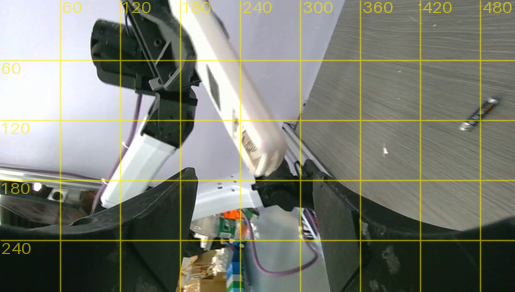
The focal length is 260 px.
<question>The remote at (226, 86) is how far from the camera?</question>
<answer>Approx. 13.5 cm.</answer>
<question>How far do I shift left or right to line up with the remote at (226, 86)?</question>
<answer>Left by 1.4 cm.</answer>
